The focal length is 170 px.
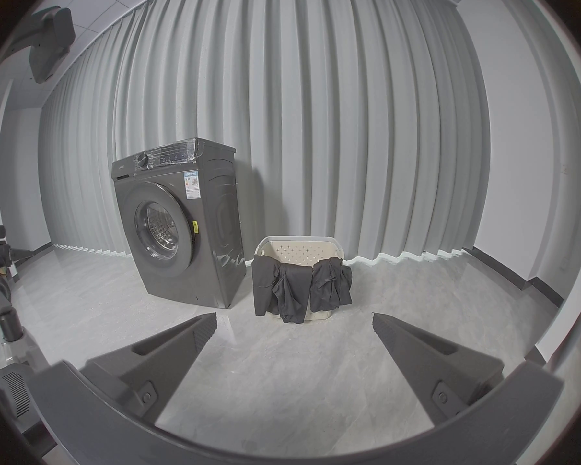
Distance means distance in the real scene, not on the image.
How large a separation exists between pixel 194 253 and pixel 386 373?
3.107 ft

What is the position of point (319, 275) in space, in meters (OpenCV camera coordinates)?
(0.110, 0.167, 0.641)

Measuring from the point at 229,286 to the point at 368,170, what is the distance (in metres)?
1.176

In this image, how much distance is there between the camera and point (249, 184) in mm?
1148

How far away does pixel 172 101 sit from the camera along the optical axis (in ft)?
3.005

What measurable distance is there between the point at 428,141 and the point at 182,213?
1630 millimetres

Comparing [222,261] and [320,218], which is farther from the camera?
[320,218]

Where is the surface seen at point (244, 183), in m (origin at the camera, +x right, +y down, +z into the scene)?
(-0.320, -0.339, 1.118)

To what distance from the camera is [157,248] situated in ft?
2.543

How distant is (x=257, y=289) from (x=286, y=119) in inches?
41.31

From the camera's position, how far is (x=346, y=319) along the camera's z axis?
0.765 m

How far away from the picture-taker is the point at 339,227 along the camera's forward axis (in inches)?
48.55

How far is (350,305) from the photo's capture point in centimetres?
86.0

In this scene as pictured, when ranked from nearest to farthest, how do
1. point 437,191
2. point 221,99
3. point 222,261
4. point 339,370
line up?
1. point 339,370
2. point 222,261
3. point 221,99
4. point 437,191

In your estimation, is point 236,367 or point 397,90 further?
point 397,90

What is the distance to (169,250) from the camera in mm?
788

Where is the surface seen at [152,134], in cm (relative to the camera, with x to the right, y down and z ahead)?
(-111.5, -78.8, 99.4)

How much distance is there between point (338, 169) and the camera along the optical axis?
109.8cm

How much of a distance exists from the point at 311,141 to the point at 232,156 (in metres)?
0.527

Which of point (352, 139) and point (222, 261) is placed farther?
point (352, 139)

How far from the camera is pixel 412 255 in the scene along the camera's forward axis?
1.272m

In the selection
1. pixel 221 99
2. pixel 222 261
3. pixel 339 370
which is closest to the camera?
pixel 339 370

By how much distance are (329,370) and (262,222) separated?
3.157 ft
